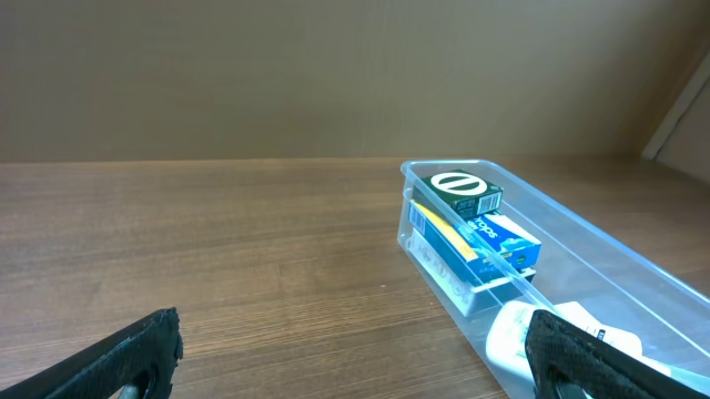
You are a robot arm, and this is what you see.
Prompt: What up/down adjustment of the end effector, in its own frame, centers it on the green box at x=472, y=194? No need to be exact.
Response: 3 inches down.

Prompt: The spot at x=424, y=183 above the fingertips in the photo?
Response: Yes.

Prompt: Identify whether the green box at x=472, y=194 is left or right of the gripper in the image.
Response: Right.

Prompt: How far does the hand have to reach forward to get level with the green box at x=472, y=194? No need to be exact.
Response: 10 inches.

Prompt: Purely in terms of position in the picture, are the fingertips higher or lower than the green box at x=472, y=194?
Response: Lower.

